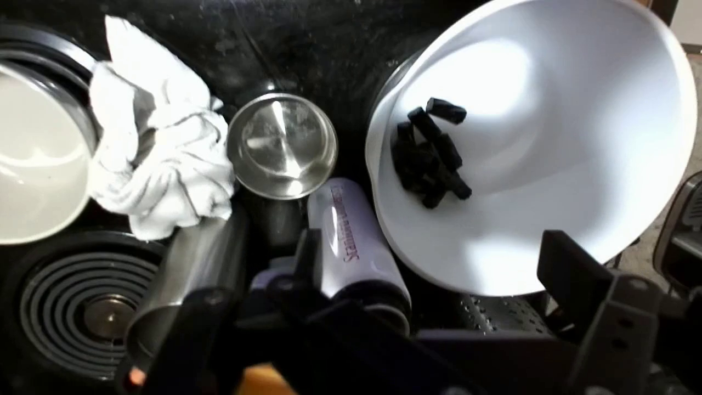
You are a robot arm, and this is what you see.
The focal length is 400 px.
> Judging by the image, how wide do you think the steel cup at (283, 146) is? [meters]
0.107
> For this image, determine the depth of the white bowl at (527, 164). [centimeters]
45.4
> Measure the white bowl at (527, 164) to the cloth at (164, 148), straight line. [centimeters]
37.4
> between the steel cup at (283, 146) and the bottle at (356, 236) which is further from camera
steel cup
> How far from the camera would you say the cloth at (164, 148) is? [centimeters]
34.2
